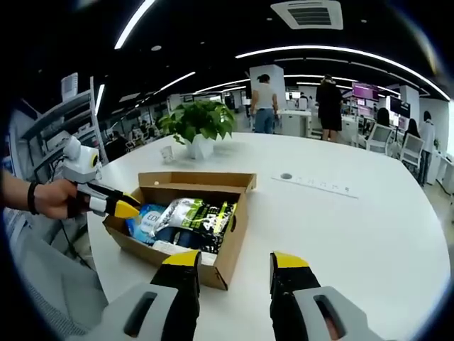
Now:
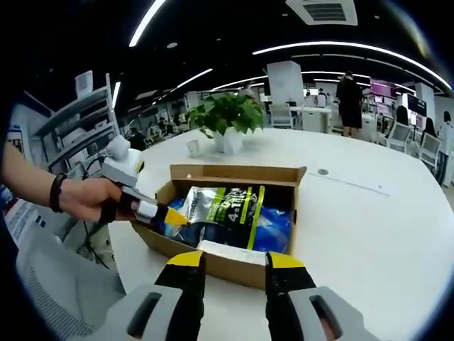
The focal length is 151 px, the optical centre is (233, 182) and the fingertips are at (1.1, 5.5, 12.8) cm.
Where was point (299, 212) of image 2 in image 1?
[254, 217]
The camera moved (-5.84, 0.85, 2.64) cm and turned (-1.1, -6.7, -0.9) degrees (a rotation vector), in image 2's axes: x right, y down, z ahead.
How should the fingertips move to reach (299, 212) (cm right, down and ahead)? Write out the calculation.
Match in image 1: (254, 217)
Lens distortion: too large to triangulate
Estimated depth ~ 30.7 cm
Right of the camera ~ 14.7 cm
Down from the camera ~ 6.7 cm
From the fingertips = (right, down, depth) - fingertips = (14.7, 6.7, 30.7) - (1.1, 5.5, 12.8) = (13.6, 1.2, 17.9) cm
Between the fingers? no
